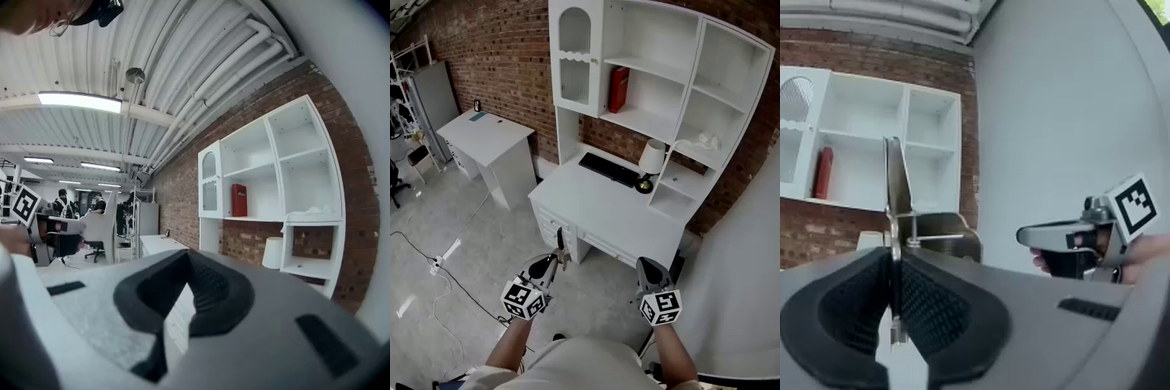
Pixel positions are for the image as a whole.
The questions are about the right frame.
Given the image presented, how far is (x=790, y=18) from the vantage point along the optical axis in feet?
1.727

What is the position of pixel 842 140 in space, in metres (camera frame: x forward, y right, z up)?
(0.729, -0.607, 0.251)

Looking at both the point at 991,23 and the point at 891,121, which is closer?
the point at 891,121

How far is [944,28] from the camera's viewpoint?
44.28 inches

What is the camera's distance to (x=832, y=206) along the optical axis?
866mm

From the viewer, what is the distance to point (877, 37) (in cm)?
100.6

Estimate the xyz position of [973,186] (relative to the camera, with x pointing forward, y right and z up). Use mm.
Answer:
(1365, -7, 60)

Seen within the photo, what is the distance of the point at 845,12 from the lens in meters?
0.705

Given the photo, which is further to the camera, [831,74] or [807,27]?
[807,27]

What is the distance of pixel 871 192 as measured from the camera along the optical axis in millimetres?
931

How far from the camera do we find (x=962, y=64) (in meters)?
1.395

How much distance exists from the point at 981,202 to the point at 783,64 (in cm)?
169.8

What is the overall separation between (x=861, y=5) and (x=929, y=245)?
57.06 inches

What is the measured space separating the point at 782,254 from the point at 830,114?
2.831ft

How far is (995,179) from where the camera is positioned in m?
1.265

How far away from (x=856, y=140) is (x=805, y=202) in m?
0.494

